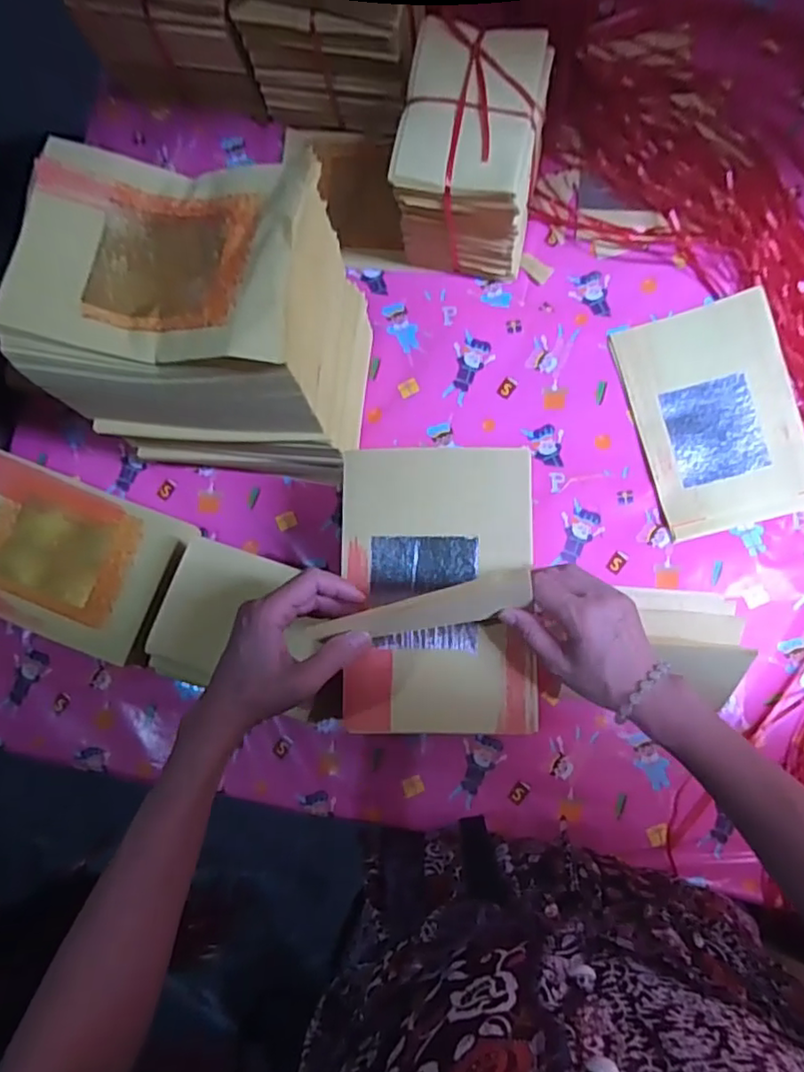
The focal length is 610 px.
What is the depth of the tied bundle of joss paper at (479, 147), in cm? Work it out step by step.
Endpoints: (487, 30), (444, 270)
Physical span ≈ 24.5 cm
Span in the image = √((487 − 444)² + (270 − 30)²) = 244 px
Distance = focal length × physical span / span in the image = 610 × 24.5 / 244 = 61.2 cm
